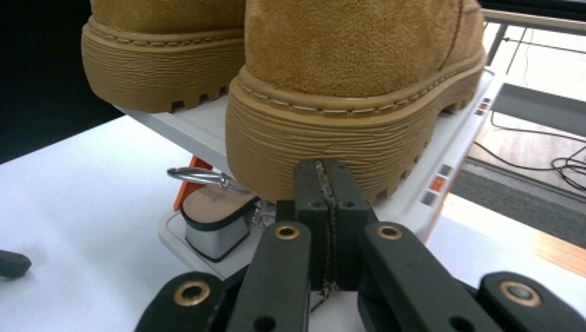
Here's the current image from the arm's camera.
Determine whether point <130, 245> is located at a distance greater than 100 mm from the camera. Return a boolean.
=> true
hey which is further back, point <275, 130> or point <138, 152>
=> point <138, 152>
Which one is more in the foreground, point <29, 68> or point <577, 91>?
=> point <29, 68>
Looking at this photo, what's the depth of point <136, 141>? Roughly is fine.
=> ~463 mm
distance camera point <429, 172>
Roughly is fine.
=> ~149 mm
how far is point <577, 91> from point <429, 172> in real life
Roughly is fine.
=> ~1735 mm
